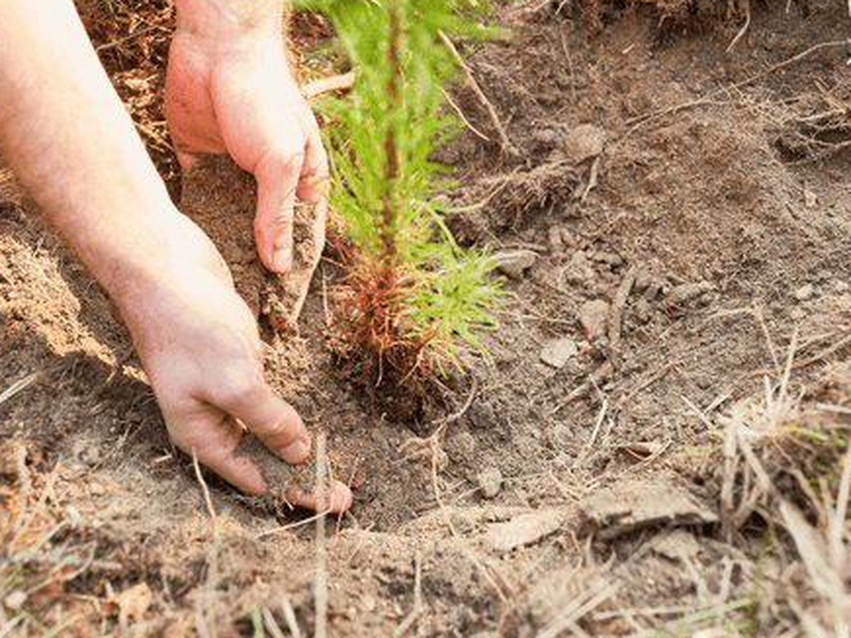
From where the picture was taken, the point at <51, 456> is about 54.6 centimeters away.
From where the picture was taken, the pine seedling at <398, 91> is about 48.1 centimeters away.
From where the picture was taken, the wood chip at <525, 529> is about 54.6 centimeters away.
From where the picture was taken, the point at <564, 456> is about 61.9 centimeters away.
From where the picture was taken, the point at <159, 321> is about 56.0 centimeters away.
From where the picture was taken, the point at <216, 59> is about 66.2 centimeters away.
